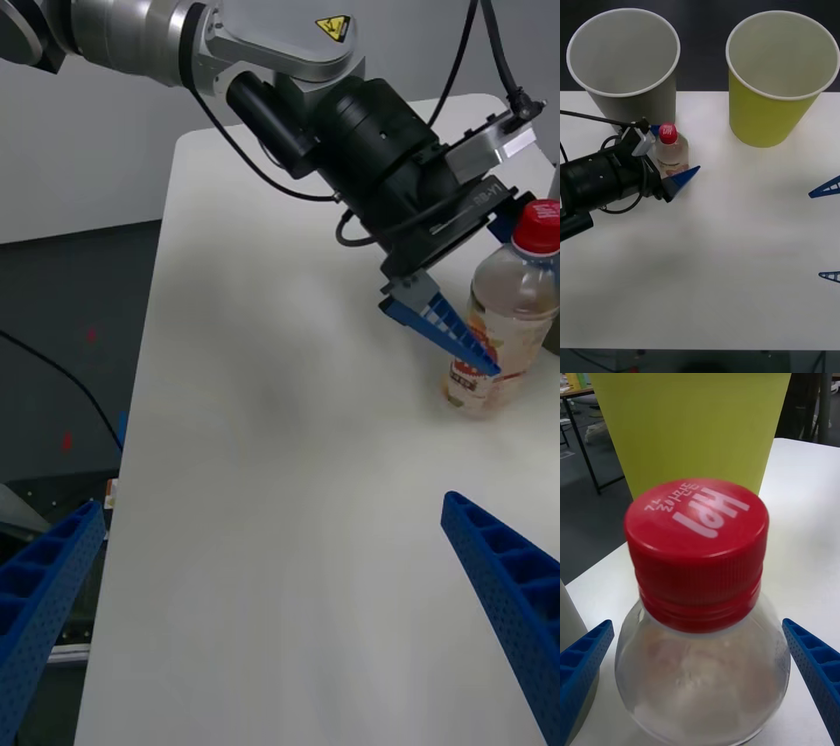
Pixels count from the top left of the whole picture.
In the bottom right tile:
**What distance separates the spot at pixel (584, 480) from the camera? A rough figure will do.**
218 cm

**Next: the spot at pixel (799, 469) or the spot at pixel (771, 431), which is closer to the camera?**
the spot at pixel (771, 431)

**Checking: how far is the spot at pixel (795, 476) from my camera right now? A rough figure will do.**
53 cm

**Quick one: depth of the spot at pixel (740, 380)? A rough figure will do.**
16 cm

**Which is the closer of the two, the spot at pixel (581, 429) or the spot at pixel (739, 463)?**
the spot at pixel (739, 463)

